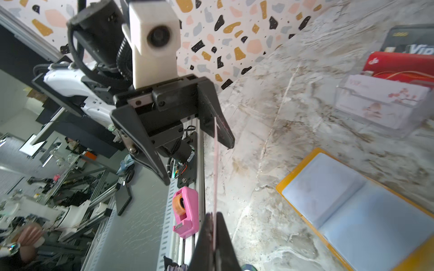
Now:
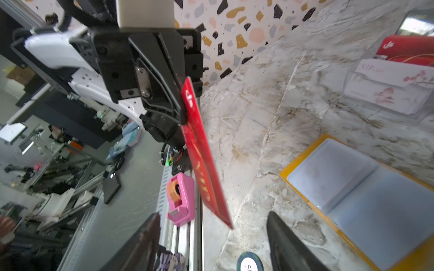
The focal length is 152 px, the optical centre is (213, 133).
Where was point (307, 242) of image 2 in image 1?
[301, 256]
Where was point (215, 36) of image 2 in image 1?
[214, 51]
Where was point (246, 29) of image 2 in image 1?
[243, 42]
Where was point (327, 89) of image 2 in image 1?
[320, 101]
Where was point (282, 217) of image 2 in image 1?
[278, 231]
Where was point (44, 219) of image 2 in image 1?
[64, 230]
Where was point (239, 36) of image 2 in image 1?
[237, 49]
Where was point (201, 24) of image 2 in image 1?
[200, 41]
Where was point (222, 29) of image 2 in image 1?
[220, 44]
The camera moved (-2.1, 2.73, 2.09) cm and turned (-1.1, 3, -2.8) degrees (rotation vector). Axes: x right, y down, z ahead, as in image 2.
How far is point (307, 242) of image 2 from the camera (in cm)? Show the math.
In image 1: (301, 256)
Lens distortion: small, but non-square pixels can throw off triangulation
Depth by eye ≈ 20.0 cm
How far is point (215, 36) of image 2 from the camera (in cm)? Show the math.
In image 1: (214, 51)
Lens distortion: small, but non-square pixels can throw off triangulation
Depth by eye ≈ 58.4 cm
